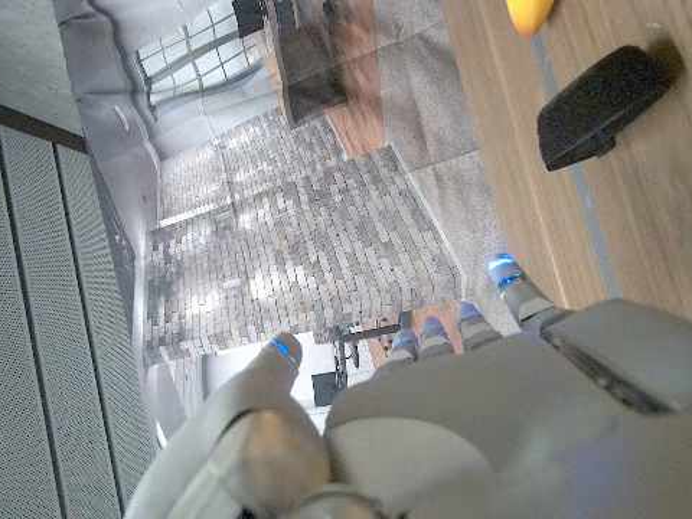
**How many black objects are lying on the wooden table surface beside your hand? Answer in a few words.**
Just one

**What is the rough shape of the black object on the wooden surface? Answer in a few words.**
A long block with rounded corners

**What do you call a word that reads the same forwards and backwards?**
A word that reads the same in both directions is called a palindrome.

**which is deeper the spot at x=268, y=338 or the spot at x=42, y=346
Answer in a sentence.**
Measured from the camera, the farther of the spot at x=268, y=338 and the spot at x=42, y=346 is the spot at x=42, y=346.

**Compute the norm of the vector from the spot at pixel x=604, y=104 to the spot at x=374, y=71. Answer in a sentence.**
A straight line from the spot at pixel x=604, y=104 to the spot at x=374, y=71 would be 517 millimeters long.

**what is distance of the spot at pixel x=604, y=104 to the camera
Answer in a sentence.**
Seen from the camera, the spot at pixel x=604, y=104 lies at a depth of 147 millimeters.

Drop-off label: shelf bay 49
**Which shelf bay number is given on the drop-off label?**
The label gives shelf bay 49.

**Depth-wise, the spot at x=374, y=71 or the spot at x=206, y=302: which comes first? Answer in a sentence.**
Measured from the camera, the closer of the spot at x=374, y=71 and the spot at x=206, y=302 is the spot at x=374, y=71.

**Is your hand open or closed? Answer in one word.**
Open

